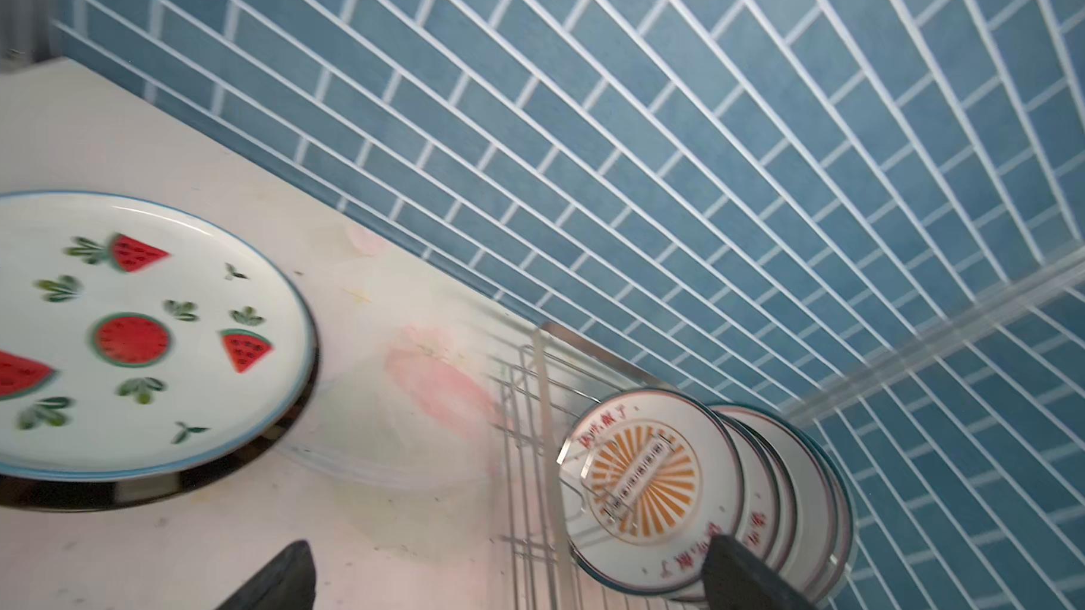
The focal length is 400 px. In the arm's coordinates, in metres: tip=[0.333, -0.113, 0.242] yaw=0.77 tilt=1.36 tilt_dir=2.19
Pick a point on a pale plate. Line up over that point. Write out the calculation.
Pale plate: pixel (141, 408)
Where the gripper would land: below the picture
Offset right in the picture ≈ -0.121 m
Offset up in the picture ≈ 0.115 m
Picture right, in the arm's axes = (cos(yaw), sin(yaw)) = (cos(0.77), sin(0.77)) = (0.718, 0.696)
Picture up, in the arm's axes = (-sin(yaw), cos(yaw)) = (-0.696, 0.718)
Move = offset right × picture right + offset up × picture up = -0.121 × (0.718, 0.696) + 0.115 × (-0.696, 0.718) = (-0.167, -0.002) m
New position = tip + move = (0.333, -0.113) + (-0.167, -0.002) = (0.166, -0.115) m
Length of the move = √((-0.167)² + (-0.002)²) = 0.167 m
Lined up before the move (within 0.02 m)? 0.167 ≥ 0.02, so no
